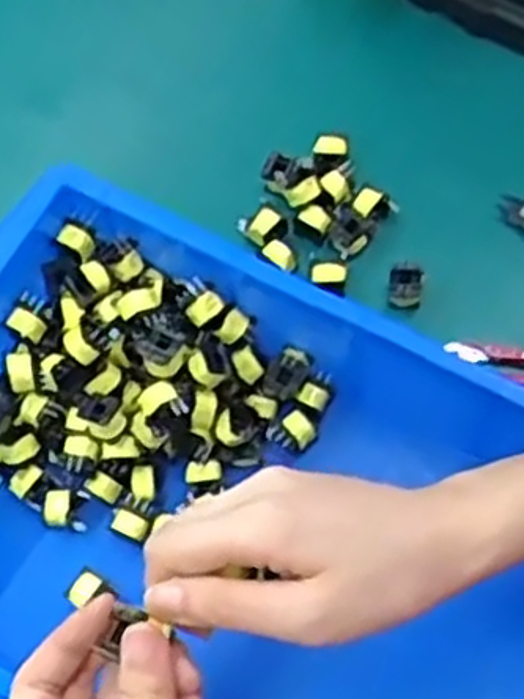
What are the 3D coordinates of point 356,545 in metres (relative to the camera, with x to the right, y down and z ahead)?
(0.033, 0.069, 0.359)

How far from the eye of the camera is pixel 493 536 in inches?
14.85

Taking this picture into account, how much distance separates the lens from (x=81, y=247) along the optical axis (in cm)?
53.4

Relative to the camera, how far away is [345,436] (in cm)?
55.5

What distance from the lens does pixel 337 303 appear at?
1.593 ft

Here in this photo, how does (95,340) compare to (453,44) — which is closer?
(95,340)

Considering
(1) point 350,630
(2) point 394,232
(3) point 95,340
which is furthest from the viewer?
(2) point 394,232

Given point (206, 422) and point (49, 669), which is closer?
point (49, 669)

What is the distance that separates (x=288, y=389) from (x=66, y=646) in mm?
207

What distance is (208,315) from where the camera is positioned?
51.3 centimetres

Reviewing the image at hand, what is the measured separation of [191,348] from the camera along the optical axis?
1.676 ft

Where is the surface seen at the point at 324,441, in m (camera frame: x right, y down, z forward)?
(0.034, 0.050, 0.556)

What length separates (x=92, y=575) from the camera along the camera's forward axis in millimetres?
509

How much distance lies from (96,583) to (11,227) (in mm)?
179

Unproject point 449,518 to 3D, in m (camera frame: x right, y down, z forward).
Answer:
(0.070, 0.063, 0.378)

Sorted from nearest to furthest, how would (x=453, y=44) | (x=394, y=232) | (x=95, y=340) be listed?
1. (x=95, y=340)
2. (x=394, y=232)
3. (x=453, y=44)

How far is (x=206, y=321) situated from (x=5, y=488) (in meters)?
0.137

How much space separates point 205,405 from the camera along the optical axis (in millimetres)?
513

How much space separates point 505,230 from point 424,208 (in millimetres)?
48

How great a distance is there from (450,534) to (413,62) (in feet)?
1.267

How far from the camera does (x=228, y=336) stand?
52.4 cm

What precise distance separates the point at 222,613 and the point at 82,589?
0.174 meters

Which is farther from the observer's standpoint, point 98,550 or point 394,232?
point 394,232
